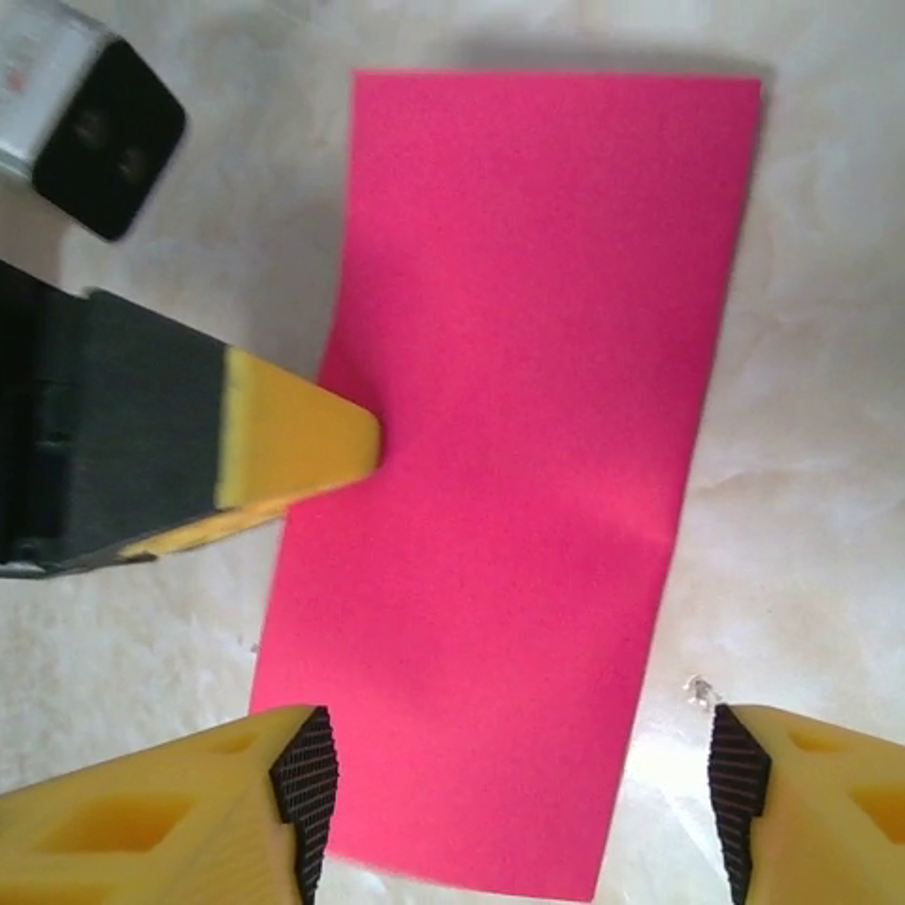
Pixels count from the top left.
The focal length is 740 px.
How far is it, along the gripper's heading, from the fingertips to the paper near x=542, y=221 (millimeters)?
Still 109 millimeters.
